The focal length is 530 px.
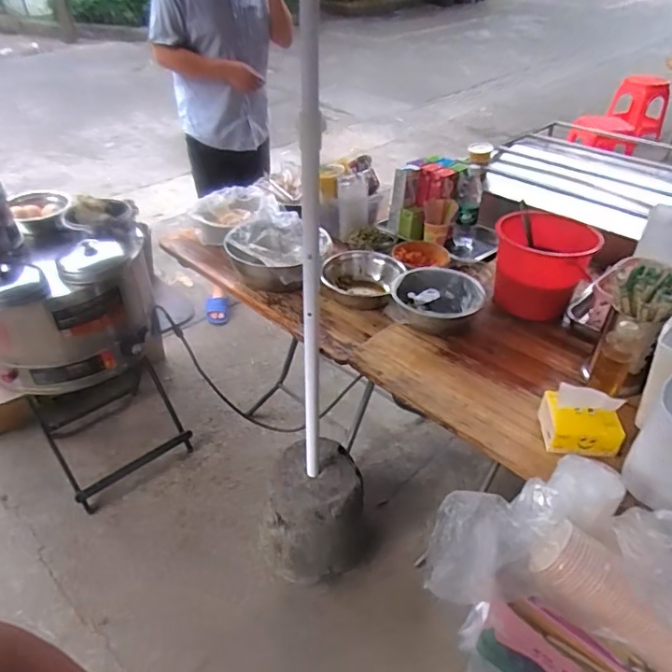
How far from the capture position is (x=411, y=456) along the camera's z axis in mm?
1806

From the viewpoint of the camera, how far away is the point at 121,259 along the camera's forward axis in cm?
120.8

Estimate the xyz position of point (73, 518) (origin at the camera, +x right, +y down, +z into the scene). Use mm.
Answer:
(-779, 541, 1558)

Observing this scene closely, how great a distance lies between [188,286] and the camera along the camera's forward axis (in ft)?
8.18

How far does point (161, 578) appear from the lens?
1439 mm

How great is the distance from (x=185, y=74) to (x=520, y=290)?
1409 mm

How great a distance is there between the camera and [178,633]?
4.399 ft

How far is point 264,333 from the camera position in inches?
87.24

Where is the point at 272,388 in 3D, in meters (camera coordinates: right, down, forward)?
(-0.233, 0.192, 1.912)

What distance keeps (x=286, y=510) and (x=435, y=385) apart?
55.2 cm

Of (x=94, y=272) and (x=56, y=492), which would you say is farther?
(x=56, y=492)

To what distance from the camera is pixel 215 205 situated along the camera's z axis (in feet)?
4.87

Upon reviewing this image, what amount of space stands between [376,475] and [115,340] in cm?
92.2

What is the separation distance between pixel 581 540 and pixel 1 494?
1656 mm

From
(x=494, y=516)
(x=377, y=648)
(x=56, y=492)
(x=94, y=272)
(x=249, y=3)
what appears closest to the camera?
(x=494, y=516)

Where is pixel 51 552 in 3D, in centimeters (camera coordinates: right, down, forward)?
(-79.7, 60.6, 147.4)

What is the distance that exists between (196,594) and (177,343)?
1026mm

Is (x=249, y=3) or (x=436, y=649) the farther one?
(x=249, y=3)

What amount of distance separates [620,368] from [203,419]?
135.8 cm

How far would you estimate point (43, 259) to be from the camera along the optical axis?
1.20m

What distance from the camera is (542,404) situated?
93.9cm

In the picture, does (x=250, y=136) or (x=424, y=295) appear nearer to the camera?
(x=424, y=295)

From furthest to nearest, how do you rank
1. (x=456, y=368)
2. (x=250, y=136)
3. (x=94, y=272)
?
(x=250, y=136)
(x=94, y=272)
(x=456, y=368)
